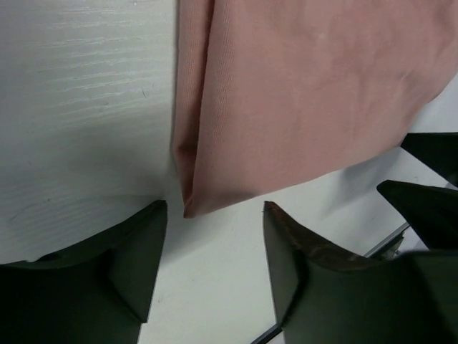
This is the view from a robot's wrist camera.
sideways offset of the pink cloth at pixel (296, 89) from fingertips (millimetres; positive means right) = 48
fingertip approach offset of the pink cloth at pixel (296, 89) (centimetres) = 6.2
